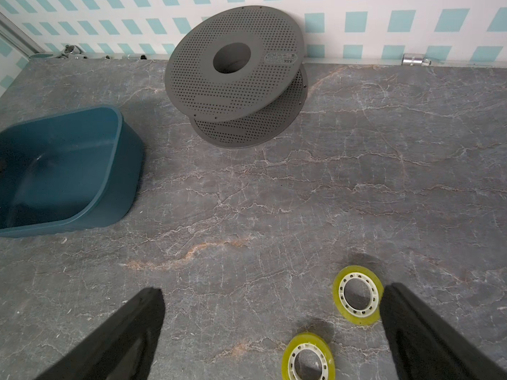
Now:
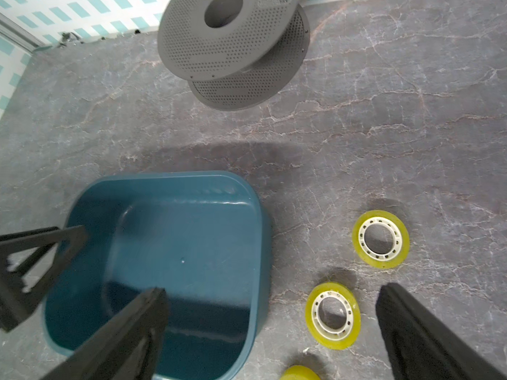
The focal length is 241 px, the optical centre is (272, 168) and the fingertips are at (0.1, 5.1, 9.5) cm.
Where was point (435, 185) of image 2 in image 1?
[410, 247]
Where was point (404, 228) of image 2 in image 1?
[381, 285]
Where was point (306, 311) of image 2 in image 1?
[282, 362]
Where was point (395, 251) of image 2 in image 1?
[372, 308]
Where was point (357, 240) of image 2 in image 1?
[337, 293]
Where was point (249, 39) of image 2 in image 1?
[254, 90]
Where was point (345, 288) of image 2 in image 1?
[322, 341]
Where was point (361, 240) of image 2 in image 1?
[341, 293]
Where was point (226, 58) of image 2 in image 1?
[230, 103]
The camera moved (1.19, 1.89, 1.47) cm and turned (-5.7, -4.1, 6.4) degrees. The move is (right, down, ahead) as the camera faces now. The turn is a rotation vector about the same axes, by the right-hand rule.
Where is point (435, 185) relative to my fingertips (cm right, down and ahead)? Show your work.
Same point in image 1: (410, 247)
Lens distortion: small, but non-square pixels can throw off triangulation
Depth ≈ 23.1 cm
Right of the camera ≈ 15.7 cm
Down from the camera ≈ 1.5 cm
From the fingertips = (right, down, depth) - fingertips = (15.7, 1.5, 23.1) - (0.1, 5.1, 9.5) = (15.6, -3.6, 13.6) cm
Would the fingertips close on that exact spot? no
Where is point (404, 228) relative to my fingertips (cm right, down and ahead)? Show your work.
Same point in image 1: (381, 285)
Lens distortion: small, but non-square pixels can throw off triangulation
Depth ≈ 21.4 cm
Right of the camera ≈ 11.8 cm
Down from the camera ≈ 4.9 cm
From the fingertips = (right, down, depth) - fingertips = (11.8, 4.9, 21.4) - (0.1, 5.1, 9.5) = (11.7, -0.2, 11.9) cm
Would the fingertips close on that exact spot? no
